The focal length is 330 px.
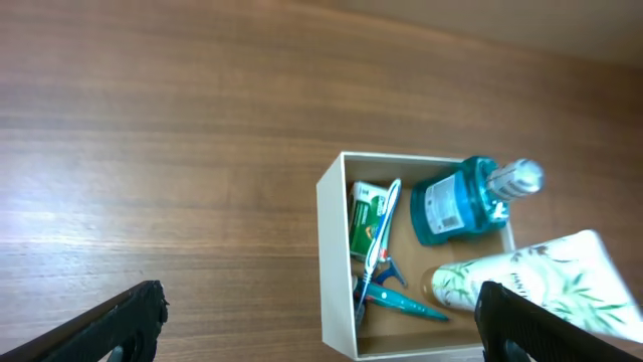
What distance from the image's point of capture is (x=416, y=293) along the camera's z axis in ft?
1.315

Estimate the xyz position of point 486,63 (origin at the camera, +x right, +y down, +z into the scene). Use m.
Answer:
(0.286, -0.205, 0.564)

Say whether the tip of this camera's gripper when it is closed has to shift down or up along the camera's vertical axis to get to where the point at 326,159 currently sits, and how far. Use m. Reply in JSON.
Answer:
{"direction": "up", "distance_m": 0.063}

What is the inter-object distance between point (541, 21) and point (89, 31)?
68.9 cm

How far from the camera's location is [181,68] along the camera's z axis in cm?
42.1

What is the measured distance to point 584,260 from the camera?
231mm

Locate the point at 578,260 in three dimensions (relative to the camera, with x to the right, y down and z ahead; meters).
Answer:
(0.186, 0.057, 0.234)

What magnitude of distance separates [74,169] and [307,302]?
29.5 cm

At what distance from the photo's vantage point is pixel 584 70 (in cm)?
62.6

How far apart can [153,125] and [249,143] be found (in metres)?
0.115

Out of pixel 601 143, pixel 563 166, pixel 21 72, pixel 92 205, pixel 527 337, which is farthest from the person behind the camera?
pixel 601 143

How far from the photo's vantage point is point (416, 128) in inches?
18.98

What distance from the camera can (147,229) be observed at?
351 millimetres

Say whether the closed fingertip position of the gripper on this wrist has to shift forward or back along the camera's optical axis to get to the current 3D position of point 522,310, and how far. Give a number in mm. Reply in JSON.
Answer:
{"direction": "back", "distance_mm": 21}

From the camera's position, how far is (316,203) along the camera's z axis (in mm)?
408

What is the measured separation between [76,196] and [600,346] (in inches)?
16.68

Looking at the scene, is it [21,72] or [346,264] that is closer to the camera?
[346,264]

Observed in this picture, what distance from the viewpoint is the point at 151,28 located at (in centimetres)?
42.8

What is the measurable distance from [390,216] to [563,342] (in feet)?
1.082

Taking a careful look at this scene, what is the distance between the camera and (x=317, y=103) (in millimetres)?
455

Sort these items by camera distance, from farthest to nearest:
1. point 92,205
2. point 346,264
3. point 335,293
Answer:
point 92,205
point 335,293
point 346,264

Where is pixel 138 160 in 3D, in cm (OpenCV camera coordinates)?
(-21.1, -2.5, 37.2)

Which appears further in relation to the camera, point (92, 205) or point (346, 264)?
point (92, 205)

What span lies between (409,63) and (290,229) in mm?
329

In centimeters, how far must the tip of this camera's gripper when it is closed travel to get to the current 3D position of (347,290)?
19.6

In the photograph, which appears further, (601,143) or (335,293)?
(601,143)

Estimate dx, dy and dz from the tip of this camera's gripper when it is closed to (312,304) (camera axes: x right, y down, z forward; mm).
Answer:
(-10, 105, 273)
